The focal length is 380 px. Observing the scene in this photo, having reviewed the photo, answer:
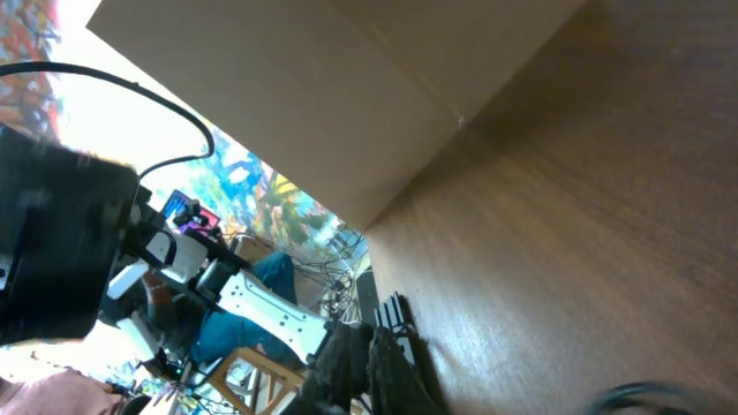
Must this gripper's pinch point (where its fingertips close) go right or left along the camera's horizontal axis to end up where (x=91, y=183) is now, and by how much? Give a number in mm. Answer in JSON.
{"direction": "left", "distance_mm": 155}

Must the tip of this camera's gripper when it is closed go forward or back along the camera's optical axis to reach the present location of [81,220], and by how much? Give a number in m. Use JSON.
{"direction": "forward", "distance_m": 0.115}

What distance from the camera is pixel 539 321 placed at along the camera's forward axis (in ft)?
1.513

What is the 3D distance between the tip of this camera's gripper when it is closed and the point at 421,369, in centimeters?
52.3

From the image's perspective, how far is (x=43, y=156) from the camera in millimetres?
200

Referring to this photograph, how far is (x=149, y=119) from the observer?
8.108 ft

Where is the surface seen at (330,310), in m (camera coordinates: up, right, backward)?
(-0.769, -0.262, -2.778)

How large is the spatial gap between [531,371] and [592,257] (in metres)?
0.157

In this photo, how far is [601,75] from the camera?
2.148ft

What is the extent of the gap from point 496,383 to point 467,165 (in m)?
0.486

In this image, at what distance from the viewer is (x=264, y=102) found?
0.881 metres

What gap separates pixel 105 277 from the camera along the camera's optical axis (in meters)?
0.224

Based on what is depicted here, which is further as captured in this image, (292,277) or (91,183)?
(292,277)

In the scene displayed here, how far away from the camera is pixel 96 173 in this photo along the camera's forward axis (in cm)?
21.3

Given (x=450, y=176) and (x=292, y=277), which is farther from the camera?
(x=292, y=277)

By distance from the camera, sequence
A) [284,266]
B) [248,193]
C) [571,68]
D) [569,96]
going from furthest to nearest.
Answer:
[248,193]
[284,266]
[571,68]
[569,96]

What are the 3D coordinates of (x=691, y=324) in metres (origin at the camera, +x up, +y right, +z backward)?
(-0.108, 0.298, -0.340)

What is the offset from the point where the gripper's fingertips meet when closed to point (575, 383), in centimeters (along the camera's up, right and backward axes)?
(-14.8, 21.9, -29.1)

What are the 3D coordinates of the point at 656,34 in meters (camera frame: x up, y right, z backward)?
(0.284, 0.477, -0.608)

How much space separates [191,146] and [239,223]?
2.122ft

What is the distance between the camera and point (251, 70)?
0.849 m

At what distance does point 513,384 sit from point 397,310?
26.6cm

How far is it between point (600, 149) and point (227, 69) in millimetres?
756

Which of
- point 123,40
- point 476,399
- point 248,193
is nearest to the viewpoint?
point 476,399

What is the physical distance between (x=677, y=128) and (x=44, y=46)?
3115mm

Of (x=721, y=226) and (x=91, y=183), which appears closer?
(x=91, y=183)

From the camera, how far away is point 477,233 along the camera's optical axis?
2.160 feet
